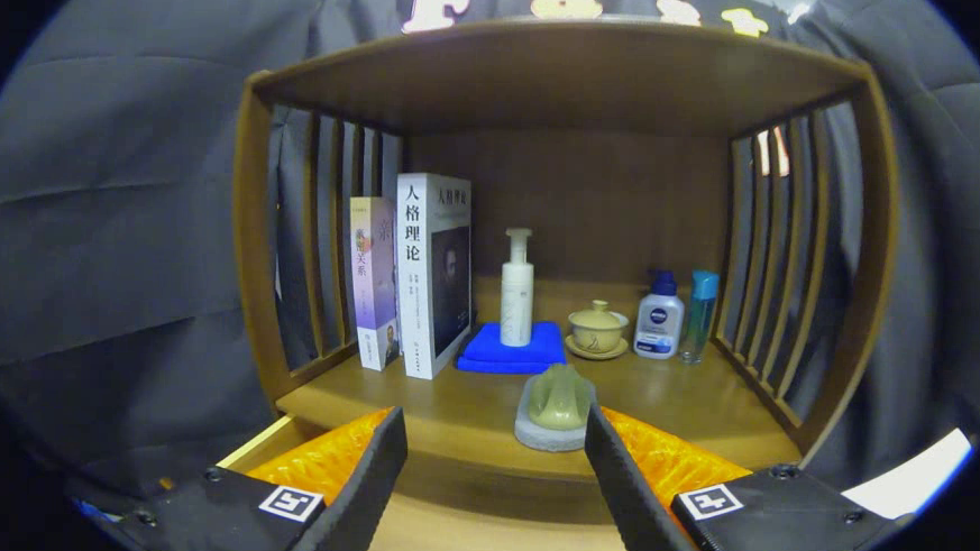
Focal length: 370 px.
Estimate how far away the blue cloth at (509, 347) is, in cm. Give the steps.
Actual size ≈ 12.7 cm
Edges: (465, 347), (564, 347)
Size in the image = 564 - 465 = 99 px
Depth = focal length * actual size / size in the image = 370 * 12.7 / 99 = 47.5 cm
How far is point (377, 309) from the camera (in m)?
0.421
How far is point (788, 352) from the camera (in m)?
0.288
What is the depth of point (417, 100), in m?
0.362
